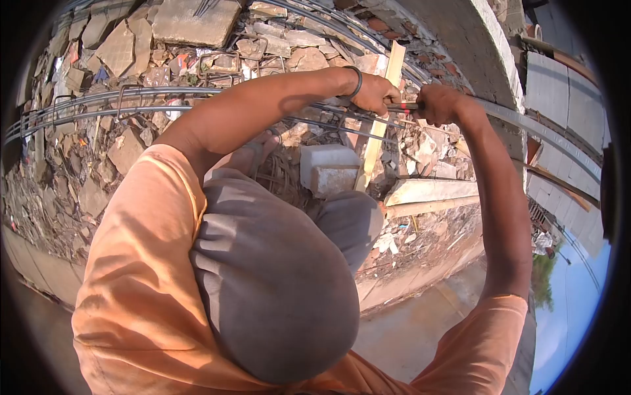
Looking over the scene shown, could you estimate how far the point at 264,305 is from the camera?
89 millimetres

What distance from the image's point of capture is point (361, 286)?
1.18m

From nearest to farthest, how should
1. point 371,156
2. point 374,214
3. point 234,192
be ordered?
point 234,192 → point 374,214 → point 371,156

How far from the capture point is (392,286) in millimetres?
1410

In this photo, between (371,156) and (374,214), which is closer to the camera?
(374,214)

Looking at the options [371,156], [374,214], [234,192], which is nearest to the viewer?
[234,192]

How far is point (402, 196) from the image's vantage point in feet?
2.31

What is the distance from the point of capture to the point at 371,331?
1.34m

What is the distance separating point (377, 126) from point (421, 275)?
172.6cm

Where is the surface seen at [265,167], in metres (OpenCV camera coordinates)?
(-0.118, -0.072, 0.545)

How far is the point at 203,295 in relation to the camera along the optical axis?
4.04 inches

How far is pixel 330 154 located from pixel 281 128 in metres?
0.14

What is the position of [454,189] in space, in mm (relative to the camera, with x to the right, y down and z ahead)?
(771, -22, 859)

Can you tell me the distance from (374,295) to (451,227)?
2.536 ft

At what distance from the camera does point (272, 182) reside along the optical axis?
55.2 cm

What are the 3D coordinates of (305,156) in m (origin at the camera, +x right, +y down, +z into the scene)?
(-0.008, -0.096, 0.518)

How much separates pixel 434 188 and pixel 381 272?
65.2 centimetres

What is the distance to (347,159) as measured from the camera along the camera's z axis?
1.721 feet

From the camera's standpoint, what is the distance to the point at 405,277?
1427 mm

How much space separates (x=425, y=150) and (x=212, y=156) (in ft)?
2.13

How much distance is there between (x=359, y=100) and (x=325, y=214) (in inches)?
8.67

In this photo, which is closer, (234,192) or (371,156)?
(234,192)
